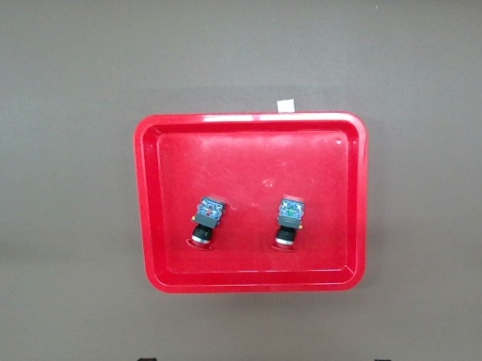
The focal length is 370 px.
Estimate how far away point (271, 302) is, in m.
0.589
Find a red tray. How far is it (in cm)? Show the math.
Location: (248, 160)
Opposite edges: (140, 204), (365, 200)
Apparent size = sqrt((365 - 140)^2 + (204 - 200)^2) = 225 px
Physical size: about 32.8 cm
Distance = focal length * physical size / apparent size = 370 * 32.8 / 225 = 53.9 cm
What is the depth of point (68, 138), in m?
0.537
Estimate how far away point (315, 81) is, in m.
0.526
